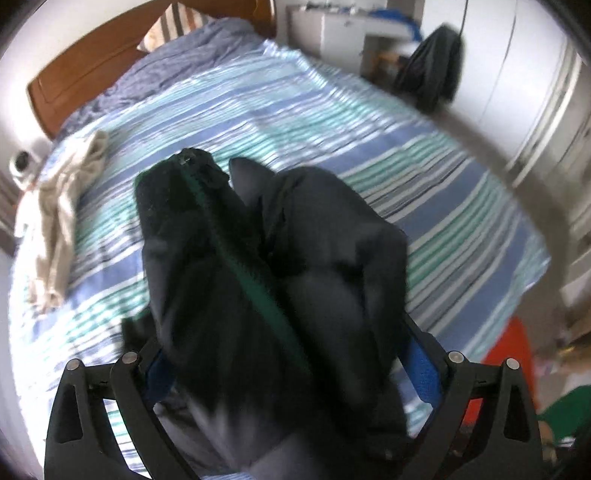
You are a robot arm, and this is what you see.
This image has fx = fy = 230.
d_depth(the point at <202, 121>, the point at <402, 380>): 35.8 centimeters.
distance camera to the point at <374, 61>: 153.4 centimeters.
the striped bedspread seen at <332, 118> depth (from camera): 57.5 centimeters.
